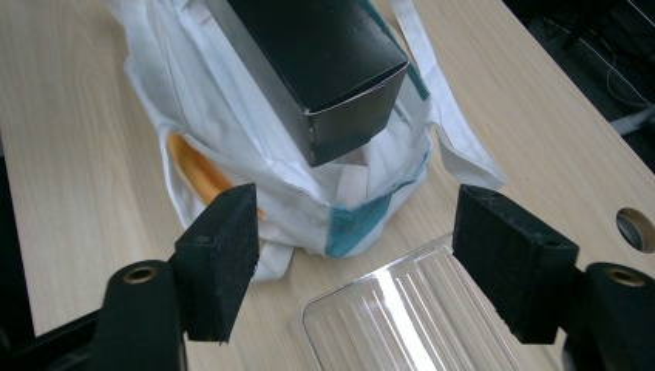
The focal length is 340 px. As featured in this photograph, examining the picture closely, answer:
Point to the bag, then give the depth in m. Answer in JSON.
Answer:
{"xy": [230, 132], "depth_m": 0.270}

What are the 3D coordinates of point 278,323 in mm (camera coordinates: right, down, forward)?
(-35, 101, 245)

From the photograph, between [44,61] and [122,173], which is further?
[44,61]

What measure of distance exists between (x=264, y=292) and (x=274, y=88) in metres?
0.165

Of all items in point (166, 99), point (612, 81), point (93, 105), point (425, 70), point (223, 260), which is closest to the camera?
point (223, 260)

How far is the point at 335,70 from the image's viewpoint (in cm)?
12.8

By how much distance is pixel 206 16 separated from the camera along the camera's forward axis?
35.1 cm

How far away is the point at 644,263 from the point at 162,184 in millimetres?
461

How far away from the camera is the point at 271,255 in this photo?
0.842 ft

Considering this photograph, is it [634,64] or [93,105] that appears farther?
[634,64]

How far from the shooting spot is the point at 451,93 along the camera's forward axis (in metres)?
0.383

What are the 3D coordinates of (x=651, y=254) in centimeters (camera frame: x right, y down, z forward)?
(32.9, 7.0, 33.9)

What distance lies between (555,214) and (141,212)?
384mm

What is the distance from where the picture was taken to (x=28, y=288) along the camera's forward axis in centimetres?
22.3

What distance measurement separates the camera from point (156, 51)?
285 mm

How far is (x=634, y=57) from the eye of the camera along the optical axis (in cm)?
163.9

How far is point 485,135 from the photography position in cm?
36.5

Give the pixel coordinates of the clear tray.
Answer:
(410, 317)

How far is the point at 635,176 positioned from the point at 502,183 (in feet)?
0.794
